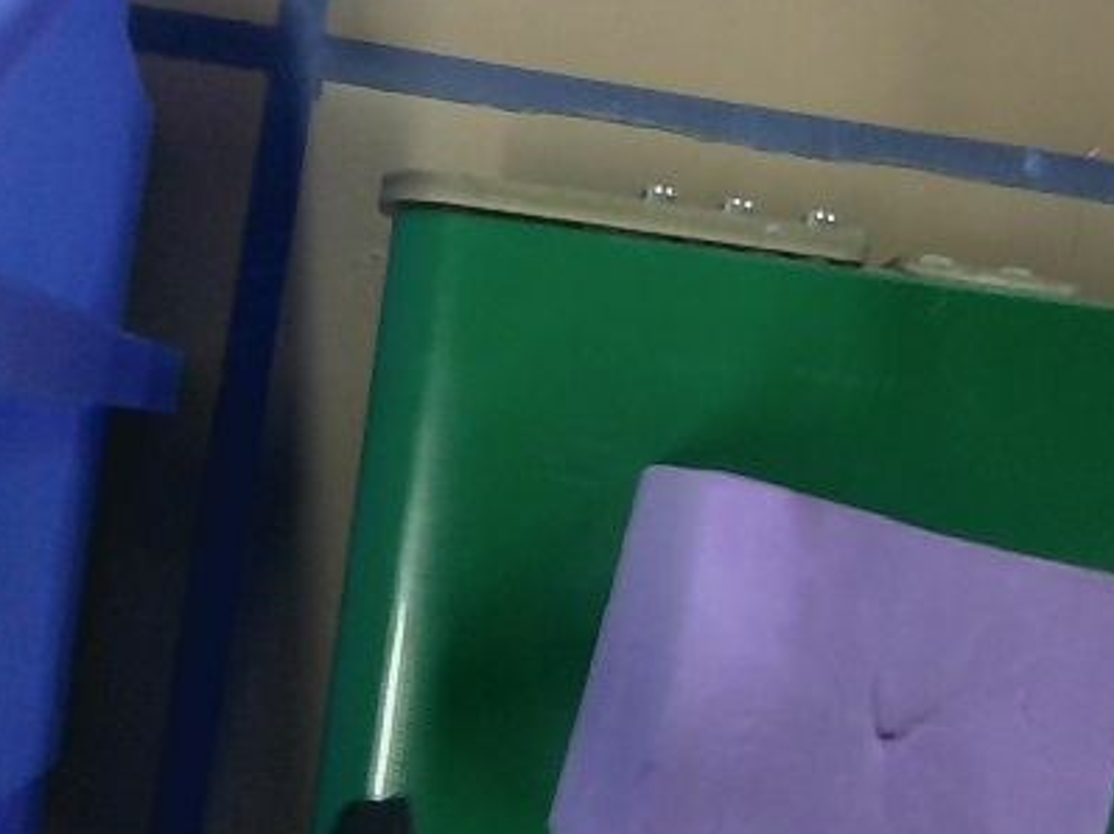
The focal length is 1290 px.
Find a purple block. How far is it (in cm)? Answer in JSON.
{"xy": [852, 734], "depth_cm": 17.5}
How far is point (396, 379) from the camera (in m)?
0.205
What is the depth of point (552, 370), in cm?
20.5
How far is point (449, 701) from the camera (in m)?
0.201
